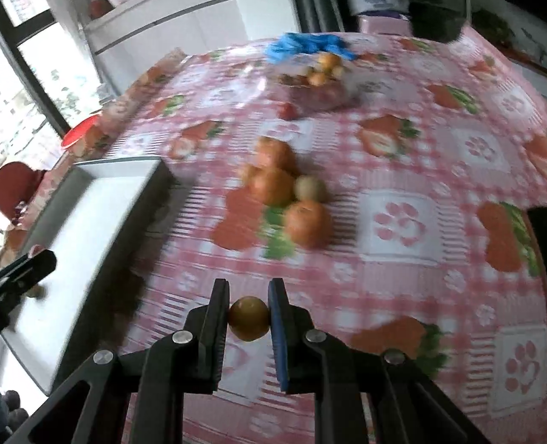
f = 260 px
depth to the spot at pixel (334, 111): 31.5 centimeters
depth of the tray at (151, 175): 26.0 centimeters
3D dist the small yellow-orange fruit at (249, 318) to the spot at pixel (334, 111): 29.7 centimeters
the small yellow-orange fruit at (249, 318) camera range: 10.1 centimeters
